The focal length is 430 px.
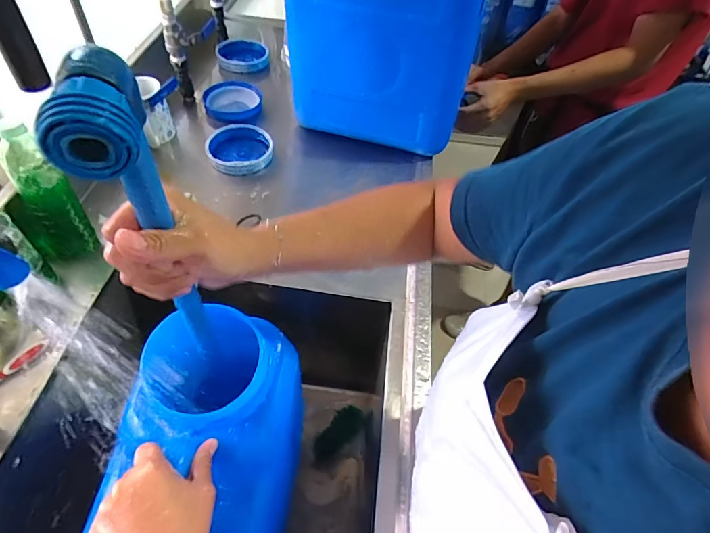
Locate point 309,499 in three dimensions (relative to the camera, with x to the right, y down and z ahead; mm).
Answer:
(-84, 430, 794)

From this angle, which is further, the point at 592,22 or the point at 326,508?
the point at 592,22

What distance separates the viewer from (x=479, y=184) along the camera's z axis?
0.366m

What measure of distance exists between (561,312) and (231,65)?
0.993 metres

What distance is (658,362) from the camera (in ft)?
0.632

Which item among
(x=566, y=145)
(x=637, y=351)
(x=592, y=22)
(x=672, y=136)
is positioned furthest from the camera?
(x=592, y=22)

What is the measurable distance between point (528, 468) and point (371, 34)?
689mm

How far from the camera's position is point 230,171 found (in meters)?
0.790

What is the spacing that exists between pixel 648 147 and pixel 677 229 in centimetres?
5.0

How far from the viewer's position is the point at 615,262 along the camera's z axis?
0.234 m

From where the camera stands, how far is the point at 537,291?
0.276 metres

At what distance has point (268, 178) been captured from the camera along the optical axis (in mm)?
816

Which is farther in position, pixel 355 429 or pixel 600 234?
pixel 355 429

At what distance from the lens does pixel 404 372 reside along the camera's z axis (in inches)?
23.26

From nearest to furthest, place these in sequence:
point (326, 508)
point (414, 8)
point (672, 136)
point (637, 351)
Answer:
point (637, 351)
point (672, 136)
point (414, 8)
point (326, 508)

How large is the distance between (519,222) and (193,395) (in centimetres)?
33.5

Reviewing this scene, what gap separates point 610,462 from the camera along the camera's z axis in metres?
0.195

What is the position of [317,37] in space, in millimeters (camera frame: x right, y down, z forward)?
(-65, -398, 747)

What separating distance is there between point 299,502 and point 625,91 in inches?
41.51

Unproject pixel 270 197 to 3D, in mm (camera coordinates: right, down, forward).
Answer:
(-155, -127, 787)

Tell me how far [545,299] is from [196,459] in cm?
31.7

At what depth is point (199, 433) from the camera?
406 millimetres
